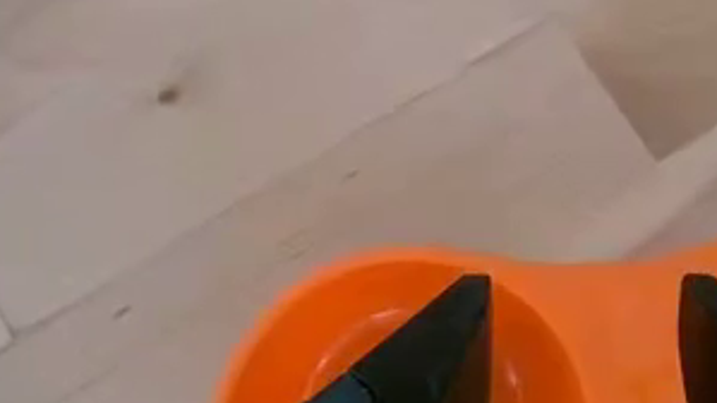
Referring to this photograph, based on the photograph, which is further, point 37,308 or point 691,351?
point 37,308

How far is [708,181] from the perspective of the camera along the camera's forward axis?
0.624 ft

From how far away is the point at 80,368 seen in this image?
7.45 inches

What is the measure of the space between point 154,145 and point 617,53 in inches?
4.73

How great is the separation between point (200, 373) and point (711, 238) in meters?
0.13

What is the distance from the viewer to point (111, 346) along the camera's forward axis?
0.19 meters

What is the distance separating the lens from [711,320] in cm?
8.6

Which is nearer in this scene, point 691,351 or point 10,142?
point 691,351

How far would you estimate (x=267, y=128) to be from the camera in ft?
0.66

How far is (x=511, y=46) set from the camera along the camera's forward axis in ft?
0.66

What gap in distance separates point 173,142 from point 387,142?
52 millimetres

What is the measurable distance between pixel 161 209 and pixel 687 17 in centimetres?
14.5

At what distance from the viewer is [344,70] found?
0.664 feet

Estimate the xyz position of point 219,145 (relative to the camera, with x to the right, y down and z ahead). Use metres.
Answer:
(-0.033, -0.014, 0.200)

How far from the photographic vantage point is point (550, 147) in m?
0.19

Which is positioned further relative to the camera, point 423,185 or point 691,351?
point 423,185

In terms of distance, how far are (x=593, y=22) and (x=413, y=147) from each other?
0.197 feet

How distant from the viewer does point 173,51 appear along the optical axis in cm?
20.6

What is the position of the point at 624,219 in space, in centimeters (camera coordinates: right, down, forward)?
(6.7, 0.5, 18.9)

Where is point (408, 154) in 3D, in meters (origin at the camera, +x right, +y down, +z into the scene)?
(0.013, -0.012, 0.196)

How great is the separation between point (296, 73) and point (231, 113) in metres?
0.02
